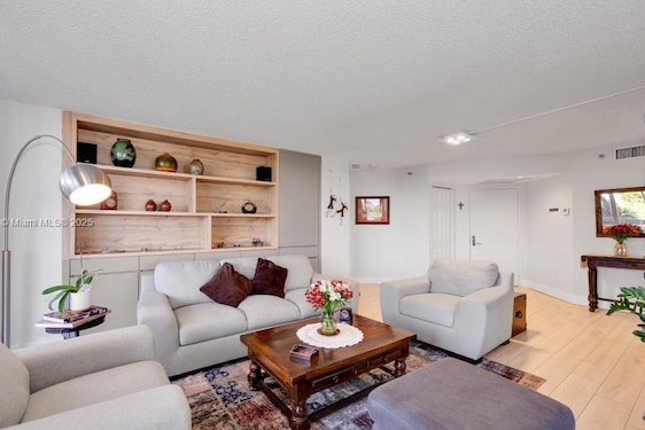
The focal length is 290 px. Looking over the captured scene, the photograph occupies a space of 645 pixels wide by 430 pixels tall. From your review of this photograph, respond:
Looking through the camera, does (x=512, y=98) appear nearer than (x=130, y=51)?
No

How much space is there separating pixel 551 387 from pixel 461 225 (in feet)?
13.6

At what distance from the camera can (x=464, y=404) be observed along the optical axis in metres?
1.27

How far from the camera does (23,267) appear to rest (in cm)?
257

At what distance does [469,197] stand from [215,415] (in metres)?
5.84

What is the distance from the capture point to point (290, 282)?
3.52m

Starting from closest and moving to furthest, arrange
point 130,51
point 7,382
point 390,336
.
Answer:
point 7,382, point 130,51, point 390,336

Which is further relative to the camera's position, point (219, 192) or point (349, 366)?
point (219, 192)

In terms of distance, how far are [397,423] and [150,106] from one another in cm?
301

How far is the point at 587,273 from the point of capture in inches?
177

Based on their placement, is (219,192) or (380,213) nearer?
(219,192)

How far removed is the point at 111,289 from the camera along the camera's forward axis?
2896 mm

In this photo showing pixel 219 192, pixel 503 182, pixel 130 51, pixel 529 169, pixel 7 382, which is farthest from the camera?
pixel 503 182

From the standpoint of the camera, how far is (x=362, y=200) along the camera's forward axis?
20.0 feet

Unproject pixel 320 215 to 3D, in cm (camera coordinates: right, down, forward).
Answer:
(-4, 1, 455)

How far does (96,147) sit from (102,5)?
2149mm

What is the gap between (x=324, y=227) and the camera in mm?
4575

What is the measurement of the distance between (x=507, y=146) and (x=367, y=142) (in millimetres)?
1969

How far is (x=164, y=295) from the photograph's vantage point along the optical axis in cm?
267

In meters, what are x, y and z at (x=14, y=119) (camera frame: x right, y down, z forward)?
(-2.79, -0.86, 2.56)

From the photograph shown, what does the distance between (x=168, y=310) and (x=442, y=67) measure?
8.87 ft

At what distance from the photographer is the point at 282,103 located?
2605mm

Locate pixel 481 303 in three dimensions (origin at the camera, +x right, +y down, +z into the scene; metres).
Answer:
(1.34, 0.75, 2.53)
